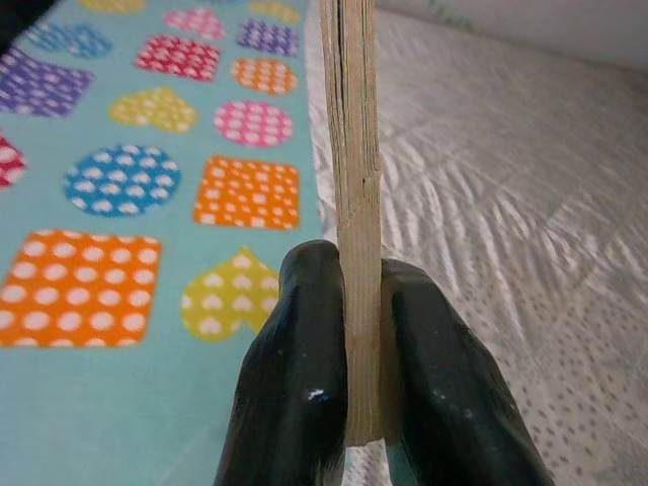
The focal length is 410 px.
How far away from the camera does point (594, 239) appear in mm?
675

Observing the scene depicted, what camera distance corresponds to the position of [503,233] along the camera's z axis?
627mm

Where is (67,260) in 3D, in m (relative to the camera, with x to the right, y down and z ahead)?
(-0.273, 0.018, 0.428)

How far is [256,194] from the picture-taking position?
560 millimetres

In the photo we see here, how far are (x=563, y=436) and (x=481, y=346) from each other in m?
0.45

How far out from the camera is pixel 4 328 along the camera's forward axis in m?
0.37

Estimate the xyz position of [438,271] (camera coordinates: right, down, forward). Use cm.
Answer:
(14.3, 3.8, 53.9)

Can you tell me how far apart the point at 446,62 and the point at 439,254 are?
698mm

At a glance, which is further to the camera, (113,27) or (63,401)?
(113,27)

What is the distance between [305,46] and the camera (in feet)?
2.98

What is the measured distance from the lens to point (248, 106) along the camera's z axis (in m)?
0.70

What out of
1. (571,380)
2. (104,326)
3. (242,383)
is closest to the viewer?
(242,383)

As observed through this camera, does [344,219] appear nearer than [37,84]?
Yes

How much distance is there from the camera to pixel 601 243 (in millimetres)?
671

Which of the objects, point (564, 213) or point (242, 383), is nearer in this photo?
point (242, 383)

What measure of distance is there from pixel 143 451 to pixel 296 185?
37.6cm

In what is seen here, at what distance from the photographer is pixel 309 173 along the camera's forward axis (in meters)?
0.62

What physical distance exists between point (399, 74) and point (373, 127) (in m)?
0.93

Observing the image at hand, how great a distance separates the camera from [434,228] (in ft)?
1.96

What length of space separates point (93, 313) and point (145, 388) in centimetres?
9.6

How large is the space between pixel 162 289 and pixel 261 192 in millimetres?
196

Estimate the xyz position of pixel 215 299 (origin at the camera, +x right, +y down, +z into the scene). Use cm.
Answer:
(-12.1, 5.9, 43.6)

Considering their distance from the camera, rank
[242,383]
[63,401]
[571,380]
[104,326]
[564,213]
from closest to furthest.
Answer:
[242,383], [63,401], [104,326], [571,380], [564,213]
